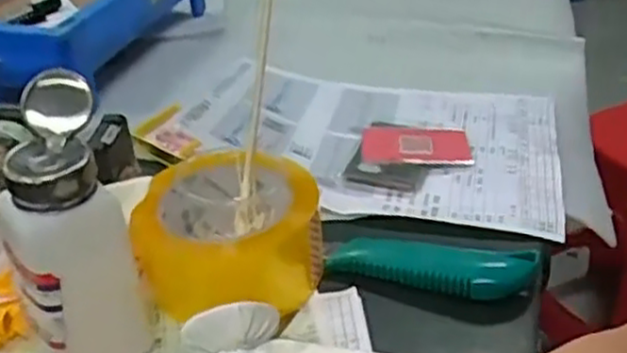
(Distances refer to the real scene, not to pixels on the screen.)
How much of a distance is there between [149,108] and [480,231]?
1.301 feet

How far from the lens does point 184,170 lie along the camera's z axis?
46.6 centimetres

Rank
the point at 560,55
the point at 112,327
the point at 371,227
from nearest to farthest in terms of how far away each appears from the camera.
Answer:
1. the point at 112,327
2. the point at 371,227
3. the point at 560,55

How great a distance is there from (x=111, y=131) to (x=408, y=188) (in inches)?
8.20

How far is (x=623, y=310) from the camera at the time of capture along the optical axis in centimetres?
143.6

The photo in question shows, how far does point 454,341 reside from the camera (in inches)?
16.60

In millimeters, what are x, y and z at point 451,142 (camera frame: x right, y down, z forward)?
(109, -27, 584)

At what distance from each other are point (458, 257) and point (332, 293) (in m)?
0.08

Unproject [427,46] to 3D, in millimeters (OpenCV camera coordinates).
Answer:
(120, -136, 776)

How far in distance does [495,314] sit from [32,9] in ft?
1.78

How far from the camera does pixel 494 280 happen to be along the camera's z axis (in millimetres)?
441

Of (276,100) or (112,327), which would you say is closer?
(112,327)

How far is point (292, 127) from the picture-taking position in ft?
2.03

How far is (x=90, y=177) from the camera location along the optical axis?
0.37 m

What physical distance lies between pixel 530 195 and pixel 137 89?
41.5cm

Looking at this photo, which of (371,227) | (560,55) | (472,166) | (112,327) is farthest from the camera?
(560,55)

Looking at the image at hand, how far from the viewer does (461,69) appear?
0.78 m

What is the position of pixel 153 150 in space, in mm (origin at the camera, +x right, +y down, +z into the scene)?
(-124, -20, 588)

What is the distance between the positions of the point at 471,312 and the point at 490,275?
2.6 centimetres

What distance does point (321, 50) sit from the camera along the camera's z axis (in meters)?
0.87

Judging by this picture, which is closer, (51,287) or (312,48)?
(51,287)

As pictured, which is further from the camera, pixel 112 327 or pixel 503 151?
pixel 503 151

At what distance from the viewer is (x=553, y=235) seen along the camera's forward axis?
1.647ft
